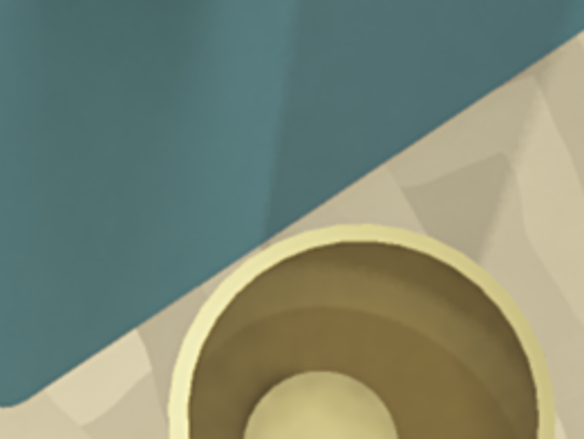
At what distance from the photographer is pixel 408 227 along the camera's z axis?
292 millimetres

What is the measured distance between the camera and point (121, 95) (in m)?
0.30

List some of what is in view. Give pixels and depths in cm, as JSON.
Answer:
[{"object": "cup", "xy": [361, 419], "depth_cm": 27.2}]

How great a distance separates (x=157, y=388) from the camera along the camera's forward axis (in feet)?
0.90

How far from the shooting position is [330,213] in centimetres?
29.2

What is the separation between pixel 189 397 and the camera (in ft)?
0.58

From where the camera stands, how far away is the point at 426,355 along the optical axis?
22.6 cm
